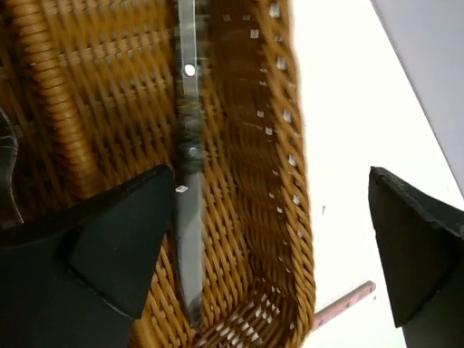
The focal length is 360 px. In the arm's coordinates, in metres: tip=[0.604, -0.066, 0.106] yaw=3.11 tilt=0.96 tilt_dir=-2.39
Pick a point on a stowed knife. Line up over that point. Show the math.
Stowed knife: at (186, 139)
Spot straight below the gripper: (176, 137)
Error right in the picture ≈ 0.005 m
Error up in the picture ≈ -0.002 m
Picture right, in the arm's axes = (cos(yaw), sin(yaw)) = (cos(3.11), sin(3.11)) = (-1.000, 0.032)
Picture up, in the arm's axes = (-sin(yaw), cos(yaw)) = (-0.032, -1.000)
Move = error right × picture right + error up × picture up = 0.005 × (-1.000, 0.032) + (-0.002) × (-0.032, -1.000) = (-0.005, 0.002) m
New position = tip + move = (0.604, -0.066) + (-0.005, 0.002) = (0.599, -0.064) m
Length of the move = √((-0.005)² + 0.002²) = 0.005 m
Lined up before the move (within 0.02 m)? 0.005 < 0.02, so yes
